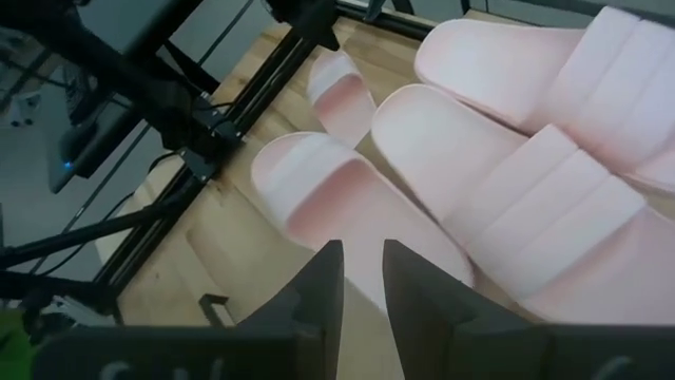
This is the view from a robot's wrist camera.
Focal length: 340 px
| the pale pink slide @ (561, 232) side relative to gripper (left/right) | right |
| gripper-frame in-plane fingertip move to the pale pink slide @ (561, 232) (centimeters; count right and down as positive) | (12.1, 3.6) |
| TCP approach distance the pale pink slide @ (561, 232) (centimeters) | 8.1 |
